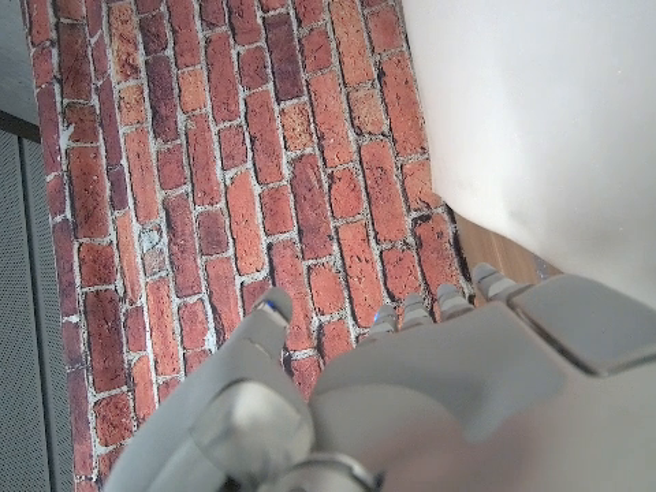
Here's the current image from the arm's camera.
I need to know which of the spot at x=144, y=170 and the spot at x=506, y=100 is farther from the camera. The spot at x=144, y=170, it's more distant.
What depth would a depth sensor at the camera report for the spot at x=398, y=227? Round it. 54 cm.
What's the distance from my viewpoint to the spot at x=298, y=242? Round it. Looks like 59 cm.
hey which is further back, the spot at x=256, y=267 or the spot at x=51, y=302 The spot at x=51, y=302 is the farther one.
Find the distance between the spot at x=51, y=302 and the spot at x=144, y=170. Round it. Approximately 106 cm.
If you stretched a string from the spot at x=298, y=242 straight to the spot at x=428, y=298, how long would it be? Round it. I get 26 cm.
how far is the spot at x=506, y=100 from the spot at x=256, y=267 in real life
Round it. ~49 cm
What's the depth of the spot at x=428, y=298 in this frame? Round it. Its depth is about 51 cm.
